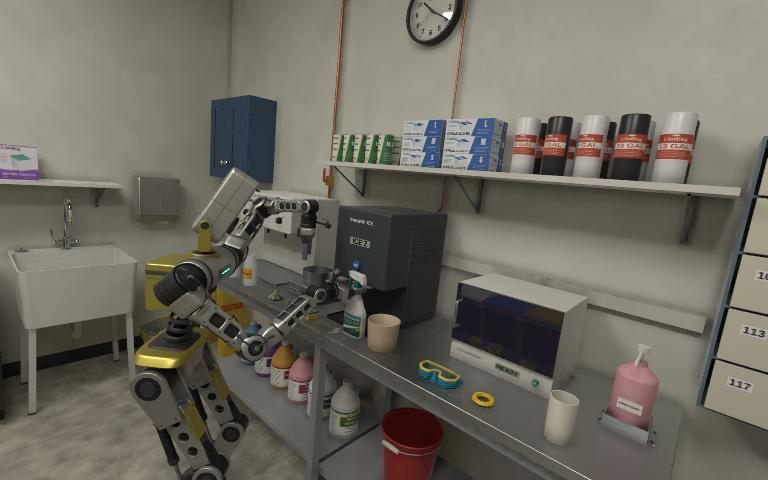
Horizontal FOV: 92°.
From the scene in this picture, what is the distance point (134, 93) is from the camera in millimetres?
2710

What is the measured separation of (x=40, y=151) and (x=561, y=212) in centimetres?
308.5

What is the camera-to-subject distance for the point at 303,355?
2.166 meters

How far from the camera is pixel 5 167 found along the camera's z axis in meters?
2.175

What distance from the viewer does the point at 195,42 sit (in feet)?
9.660

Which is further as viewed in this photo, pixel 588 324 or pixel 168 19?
pixel 168 19

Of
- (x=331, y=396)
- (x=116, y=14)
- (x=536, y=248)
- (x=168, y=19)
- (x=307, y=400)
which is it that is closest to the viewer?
(x=536, y=248)

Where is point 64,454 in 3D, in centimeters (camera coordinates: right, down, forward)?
(-162.6, 109.2, 190.0)

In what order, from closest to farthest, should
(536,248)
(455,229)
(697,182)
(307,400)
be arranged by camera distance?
(697,182)
(536,248)
(455,229)
(307,400)

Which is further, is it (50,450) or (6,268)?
(6,268)

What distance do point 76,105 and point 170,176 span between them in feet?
2.353

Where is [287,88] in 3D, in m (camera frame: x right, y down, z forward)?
(-0.686, -1.077, 2.655)

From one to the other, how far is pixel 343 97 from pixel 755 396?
86.42 inches

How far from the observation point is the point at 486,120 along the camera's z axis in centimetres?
147.0

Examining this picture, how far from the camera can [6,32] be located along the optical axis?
219.8 centimetres

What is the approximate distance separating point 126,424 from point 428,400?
6.453ft

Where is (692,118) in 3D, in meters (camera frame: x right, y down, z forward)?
(0.856, -0.337, 1.036)

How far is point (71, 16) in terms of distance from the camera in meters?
2.392

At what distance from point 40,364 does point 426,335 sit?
2776mm

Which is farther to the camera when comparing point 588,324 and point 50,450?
point 50,450

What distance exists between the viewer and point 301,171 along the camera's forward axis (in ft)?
8.527

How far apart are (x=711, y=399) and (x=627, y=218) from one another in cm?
60.0

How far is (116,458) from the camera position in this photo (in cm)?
190.7
